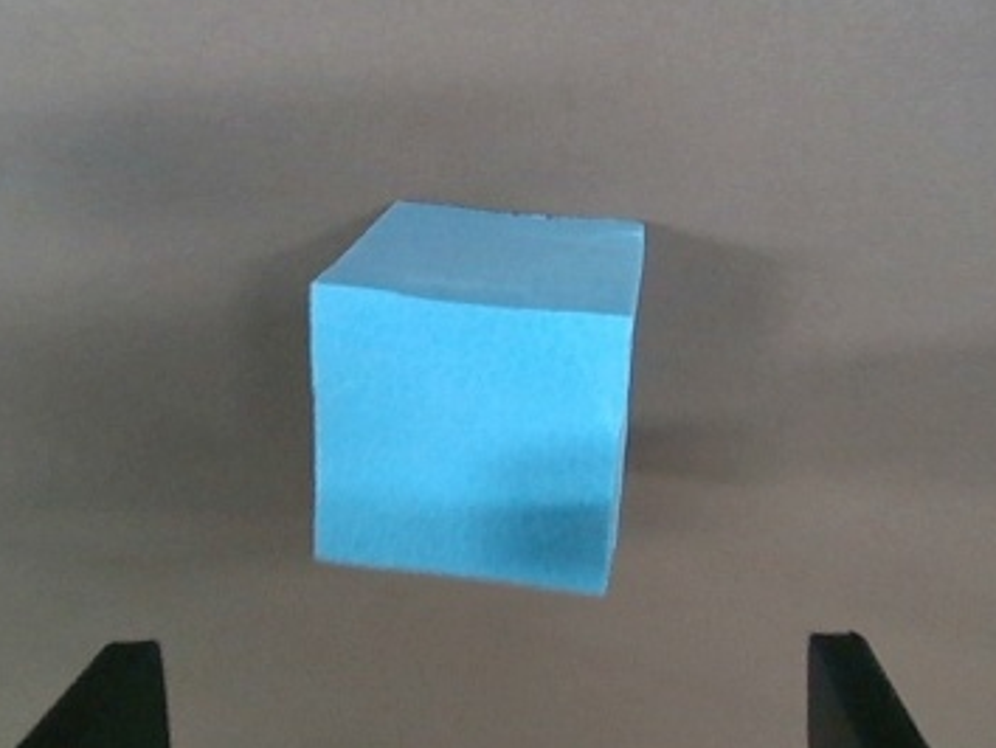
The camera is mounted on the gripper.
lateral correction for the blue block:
left: 0.004 metres
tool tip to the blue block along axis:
0.035 metres
